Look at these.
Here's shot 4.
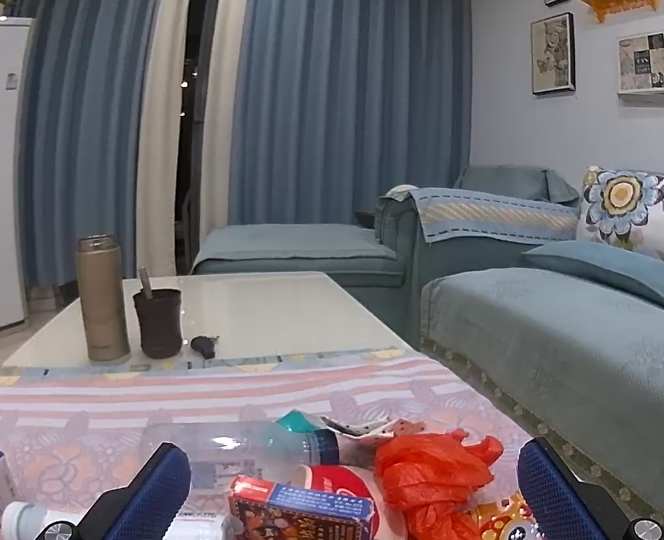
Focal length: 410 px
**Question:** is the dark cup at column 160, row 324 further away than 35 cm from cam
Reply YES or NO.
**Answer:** YES

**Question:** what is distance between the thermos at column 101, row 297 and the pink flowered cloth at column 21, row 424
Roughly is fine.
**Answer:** 22 cm

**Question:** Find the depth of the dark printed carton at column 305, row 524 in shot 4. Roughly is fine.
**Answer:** 21 cm

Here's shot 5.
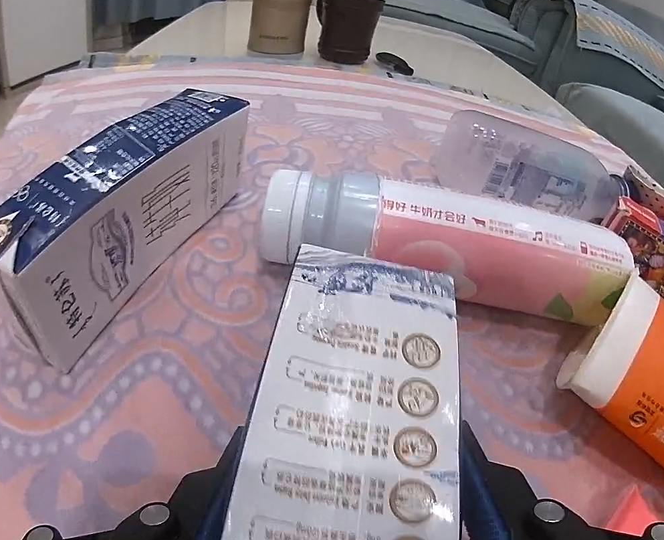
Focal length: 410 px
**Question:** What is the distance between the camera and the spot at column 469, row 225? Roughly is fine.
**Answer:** 15 cm

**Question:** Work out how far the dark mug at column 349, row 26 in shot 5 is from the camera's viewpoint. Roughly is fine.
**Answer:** 45 cm

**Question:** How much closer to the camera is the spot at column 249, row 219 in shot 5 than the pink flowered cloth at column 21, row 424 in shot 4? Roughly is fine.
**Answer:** 14 cm

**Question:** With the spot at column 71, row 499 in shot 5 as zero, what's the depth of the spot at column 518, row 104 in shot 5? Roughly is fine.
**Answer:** 40 cm

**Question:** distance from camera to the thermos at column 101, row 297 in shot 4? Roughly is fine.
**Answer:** 52 cm

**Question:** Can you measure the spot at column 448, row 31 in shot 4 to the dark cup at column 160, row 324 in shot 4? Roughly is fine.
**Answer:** 267 cm

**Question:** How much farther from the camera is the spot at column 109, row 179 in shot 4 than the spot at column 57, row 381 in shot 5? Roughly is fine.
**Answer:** 192 cm

